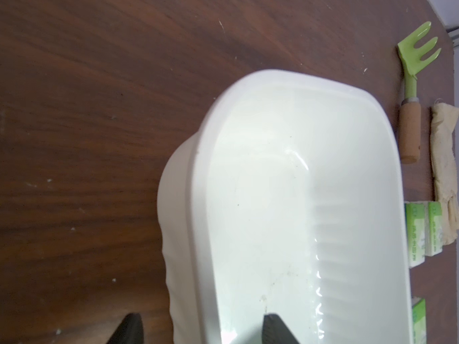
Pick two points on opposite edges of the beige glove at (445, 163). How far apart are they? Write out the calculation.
Physical span ≈ 24.8 cm
Endpoints: (444, 103), (448, 244)
Apparent span = sqrt((448 - 444)^2 + (244 - 103)^2) = 141 px
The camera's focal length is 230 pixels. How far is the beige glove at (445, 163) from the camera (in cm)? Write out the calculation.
Depth = focal length * physical span / apparent span = 230 * 24.8 / 141 = 40.5 cm
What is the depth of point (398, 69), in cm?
34.3
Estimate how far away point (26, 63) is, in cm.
9.9
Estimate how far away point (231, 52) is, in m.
0.163
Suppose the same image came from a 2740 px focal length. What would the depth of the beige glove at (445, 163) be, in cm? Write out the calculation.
Depth = focal length * physical span / apparent span = 2740 * 24.8 / 141 = 481.9 cm
